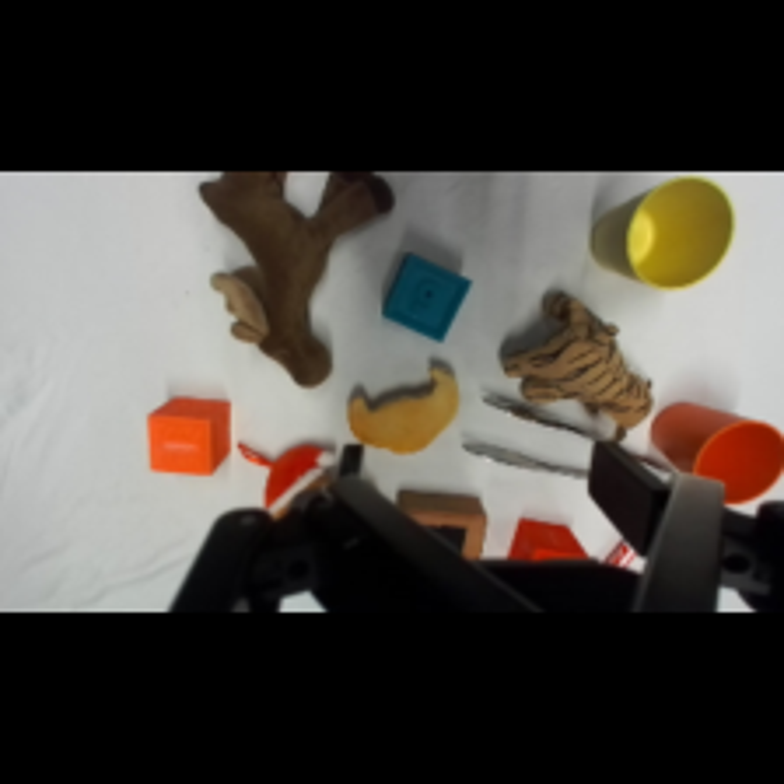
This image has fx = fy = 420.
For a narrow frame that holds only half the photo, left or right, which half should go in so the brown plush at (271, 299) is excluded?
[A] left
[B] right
[B]
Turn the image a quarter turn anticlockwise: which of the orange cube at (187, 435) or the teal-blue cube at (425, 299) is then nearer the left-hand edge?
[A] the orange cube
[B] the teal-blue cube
[B]
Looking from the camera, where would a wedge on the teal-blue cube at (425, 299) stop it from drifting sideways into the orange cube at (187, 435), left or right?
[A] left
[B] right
[A]
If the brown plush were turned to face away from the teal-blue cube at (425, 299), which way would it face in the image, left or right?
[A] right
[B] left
[B]
